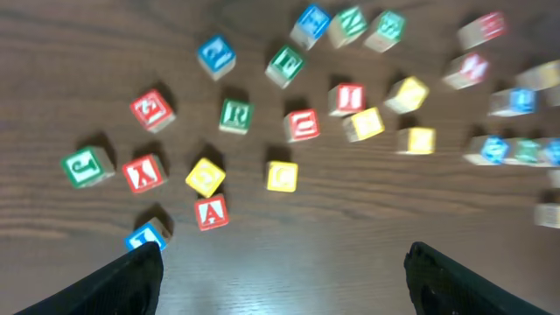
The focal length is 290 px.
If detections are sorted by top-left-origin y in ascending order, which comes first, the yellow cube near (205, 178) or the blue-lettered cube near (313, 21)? The blue-lettered cube.
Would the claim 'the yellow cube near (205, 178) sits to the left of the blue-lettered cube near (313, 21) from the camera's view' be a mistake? No.
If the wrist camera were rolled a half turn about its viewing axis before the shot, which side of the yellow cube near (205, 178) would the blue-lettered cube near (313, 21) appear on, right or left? Left.
